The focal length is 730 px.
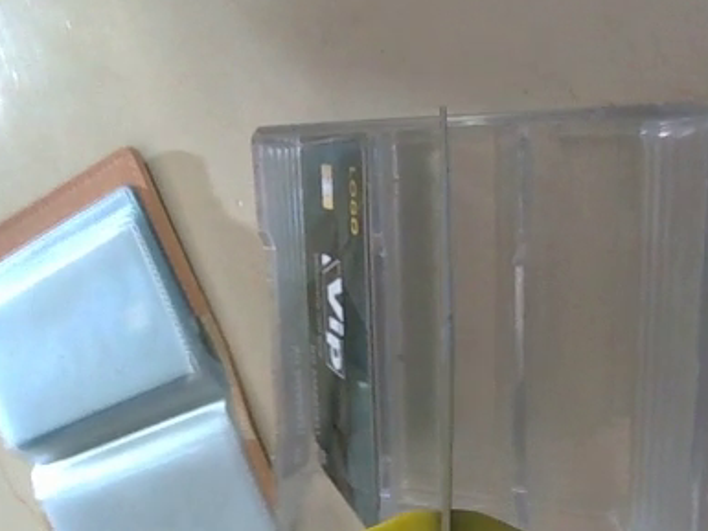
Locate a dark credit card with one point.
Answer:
(333, 329)

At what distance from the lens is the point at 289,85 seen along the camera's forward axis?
21.1cm

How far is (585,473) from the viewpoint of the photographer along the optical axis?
180 millimetres

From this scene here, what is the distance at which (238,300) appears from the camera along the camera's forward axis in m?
0.23

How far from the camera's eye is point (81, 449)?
0.26 m

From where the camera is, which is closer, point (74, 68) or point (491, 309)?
point (491, 309)

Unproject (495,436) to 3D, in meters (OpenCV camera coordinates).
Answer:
(0.038, 0.045, 0.188)

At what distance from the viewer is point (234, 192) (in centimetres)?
22.5

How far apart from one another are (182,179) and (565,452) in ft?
0.46

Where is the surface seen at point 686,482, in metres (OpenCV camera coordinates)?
(0.084, 0.055, 0.172)

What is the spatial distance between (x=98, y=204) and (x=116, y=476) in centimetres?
9.1

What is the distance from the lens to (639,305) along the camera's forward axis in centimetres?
17.0

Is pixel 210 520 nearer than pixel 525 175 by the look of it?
No

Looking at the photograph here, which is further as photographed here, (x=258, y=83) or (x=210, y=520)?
(x=210, y=520)

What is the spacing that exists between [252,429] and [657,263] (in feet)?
0.44

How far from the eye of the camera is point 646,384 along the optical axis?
17.2 centimetres

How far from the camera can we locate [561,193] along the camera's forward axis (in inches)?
6.88

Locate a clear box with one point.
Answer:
[587, 329]

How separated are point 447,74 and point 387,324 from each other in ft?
0.22
